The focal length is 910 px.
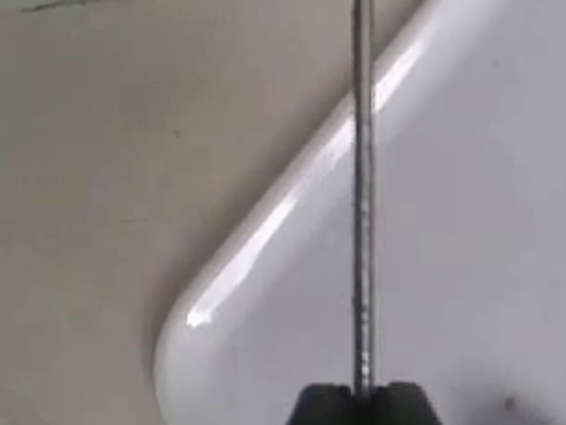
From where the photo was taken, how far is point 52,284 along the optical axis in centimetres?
34.3

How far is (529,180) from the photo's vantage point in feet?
0.843

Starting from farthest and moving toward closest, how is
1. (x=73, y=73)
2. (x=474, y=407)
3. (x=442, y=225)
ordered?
(x=73, y=73) → (x=442, y=225) → (x=474, y=407)

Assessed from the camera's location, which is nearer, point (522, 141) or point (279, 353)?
point (522, 141)

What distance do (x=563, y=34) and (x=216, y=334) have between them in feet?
0.466

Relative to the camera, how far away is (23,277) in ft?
1.153

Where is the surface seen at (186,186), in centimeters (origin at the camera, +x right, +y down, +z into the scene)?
(-3.4, -0.9, 32.4)

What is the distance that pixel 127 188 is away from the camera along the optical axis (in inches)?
13.34

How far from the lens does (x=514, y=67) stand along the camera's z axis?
0.270 m

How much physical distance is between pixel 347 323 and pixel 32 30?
20.6 centimetres

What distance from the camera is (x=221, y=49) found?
336 mm

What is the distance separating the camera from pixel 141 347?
12.28 inches

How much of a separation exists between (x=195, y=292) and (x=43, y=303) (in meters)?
0.072

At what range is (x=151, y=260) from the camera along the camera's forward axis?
0.322 meters

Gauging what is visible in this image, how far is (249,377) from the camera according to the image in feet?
0.939

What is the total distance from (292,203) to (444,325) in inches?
2.56

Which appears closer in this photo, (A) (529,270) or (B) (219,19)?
(A) (529,270)

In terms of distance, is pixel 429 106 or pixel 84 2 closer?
pixel 429 106

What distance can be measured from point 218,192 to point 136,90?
6.3cm

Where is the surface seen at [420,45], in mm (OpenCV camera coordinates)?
(43, -53, 286)

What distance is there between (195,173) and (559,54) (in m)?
0.131

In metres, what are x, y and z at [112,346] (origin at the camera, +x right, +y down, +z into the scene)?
(-0.058, 0.046, 0.319)

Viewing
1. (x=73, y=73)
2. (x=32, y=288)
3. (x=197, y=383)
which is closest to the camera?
(x=197, y=383)
